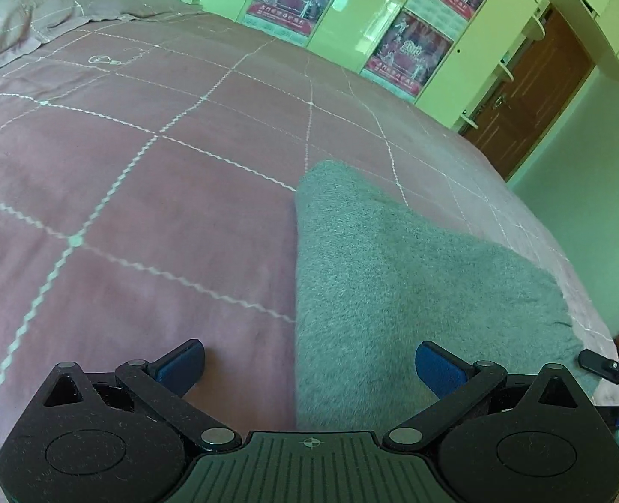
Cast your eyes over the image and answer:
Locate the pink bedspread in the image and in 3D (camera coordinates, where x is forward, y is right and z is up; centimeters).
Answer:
[141, 211], at (18.8, -10.9, 2.7)

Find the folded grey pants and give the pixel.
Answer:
(398, 279)

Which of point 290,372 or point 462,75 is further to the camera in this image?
point 462,75

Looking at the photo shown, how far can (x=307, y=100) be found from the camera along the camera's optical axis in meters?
0.530

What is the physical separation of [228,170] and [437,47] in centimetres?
192.2

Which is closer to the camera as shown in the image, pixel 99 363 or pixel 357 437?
pixel 357 437

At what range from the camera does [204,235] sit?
0.202m

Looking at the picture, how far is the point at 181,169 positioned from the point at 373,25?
1.800 meters

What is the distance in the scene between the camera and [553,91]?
6.543 ft

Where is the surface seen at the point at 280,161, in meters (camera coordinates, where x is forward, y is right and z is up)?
(0.331, -0.031, 0.095)

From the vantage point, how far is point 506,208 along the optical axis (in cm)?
75.6

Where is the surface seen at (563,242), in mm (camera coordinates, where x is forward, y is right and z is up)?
(2041, 2079, 106)

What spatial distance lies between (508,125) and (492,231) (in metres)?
2.458

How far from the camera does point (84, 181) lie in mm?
180

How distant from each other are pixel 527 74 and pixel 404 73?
4.299ft

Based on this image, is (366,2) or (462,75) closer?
(366,2)

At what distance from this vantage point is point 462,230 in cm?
46.3

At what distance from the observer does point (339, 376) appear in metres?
0.135

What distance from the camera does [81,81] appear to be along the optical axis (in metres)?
0.278
